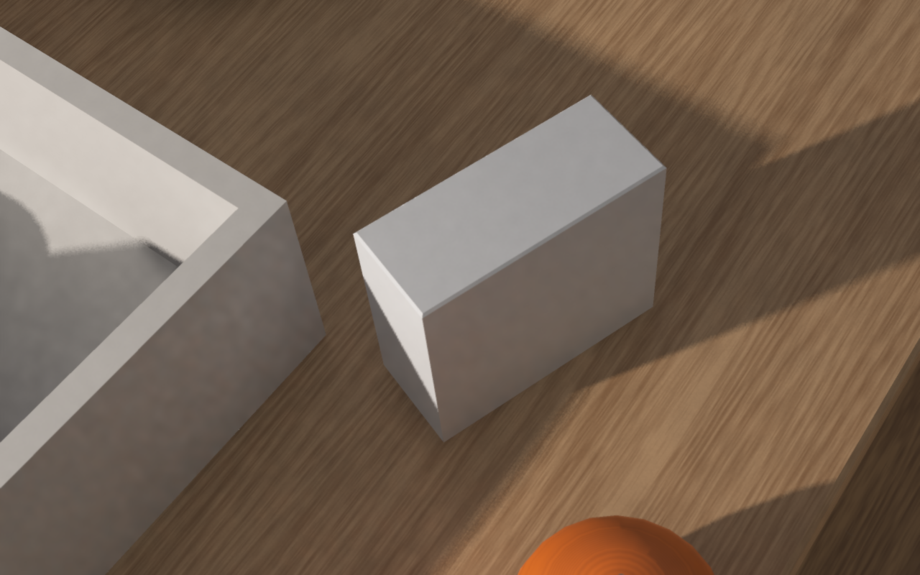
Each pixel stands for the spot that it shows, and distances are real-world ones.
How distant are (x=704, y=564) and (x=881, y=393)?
0.353 ft

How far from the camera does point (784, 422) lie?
417 mm

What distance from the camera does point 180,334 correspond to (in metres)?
0.372

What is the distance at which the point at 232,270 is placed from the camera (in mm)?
378

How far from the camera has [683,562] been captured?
341 mm

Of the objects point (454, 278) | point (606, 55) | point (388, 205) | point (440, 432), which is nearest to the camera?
point (454, 278)

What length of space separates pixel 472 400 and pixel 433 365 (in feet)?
0.116

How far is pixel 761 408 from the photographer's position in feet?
1.378

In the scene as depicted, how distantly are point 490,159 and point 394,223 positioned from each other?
0.115 feet

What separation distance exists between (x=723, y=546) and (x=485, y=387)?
0.086 meters

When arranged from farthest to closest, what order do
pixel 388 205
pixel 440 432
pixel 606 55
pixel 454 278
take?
1. pixel 606 55
2. pixel 388 205
3. pixel 440 432
4. pixel 454 278

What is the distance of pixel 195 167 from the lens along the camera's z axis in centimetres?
39.2

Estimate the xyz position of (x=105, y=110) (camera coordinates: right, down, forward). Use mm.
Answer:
(-109, -55, 407)

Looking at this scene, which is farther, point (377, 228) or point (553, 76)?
point (553, 76)

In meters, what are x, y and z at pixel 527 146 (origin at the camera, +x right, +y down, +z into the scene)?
(0.020, -0.041, 0.387)

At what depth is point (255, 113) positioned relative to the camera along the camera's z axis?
0.503 m

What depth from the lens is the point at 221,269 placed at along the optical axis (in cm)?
37.3

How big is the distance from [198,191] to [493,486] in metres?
0.128

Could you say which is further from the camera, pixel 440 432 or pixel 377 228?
pixel 440 432

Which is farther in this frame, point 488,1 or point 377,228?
point 488,1

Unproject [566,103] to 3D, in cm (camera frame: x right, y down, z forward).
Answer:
(4.0, -6.9, 49.5)

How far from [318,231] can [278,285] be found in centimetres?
7.0

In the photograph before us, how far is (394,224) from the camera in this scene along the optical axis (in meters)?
0.375
